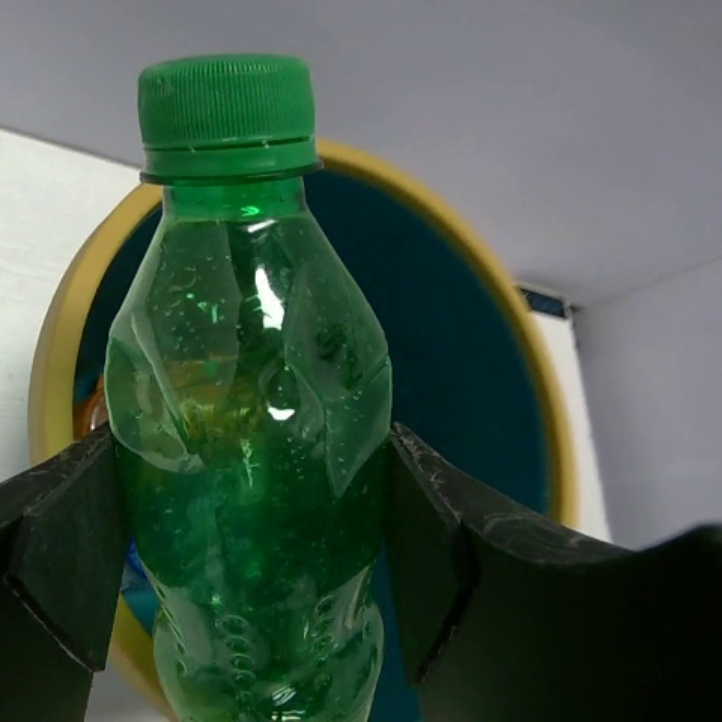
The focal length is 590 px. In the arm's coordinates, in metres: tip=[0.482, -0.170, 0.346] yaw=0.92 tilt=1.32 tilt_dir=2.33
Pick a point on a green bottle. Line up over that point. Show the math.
Green bottle: pixel (247, 421)
Spot straight below the gripper: (259, 433)
Error right in the image ≈ -0.021 m
Error up in the image ≈ -0.009 m (measured parallel to the ground, though from here the point appears above the landing spot)
Image right, in the arm's axes = (cos(yaw), sin(yaw)) = (cos(0.92), sin(0.92)) = (0.606, 0.796)
Image up, in the arm's axes = (-sin(yaw), cos(yaw)) = (-0.796, 0.606)
Move = error right * image right + error up * image up = -0.021 * (0.606, 0.796) + (-0.009) * (-0.796, 0.606) = (-0.006, -0.022) m
Goal = tip + move = (0.482, -0.170) + (-0.006, -0.022) = (0.476, -0.192) m
Distance to move = sqrt((-0.006)^2 + (-0.022)^2) = 0.023 m
Lined up already (within 0.02 m)? 0.023 >= 0.02, so no
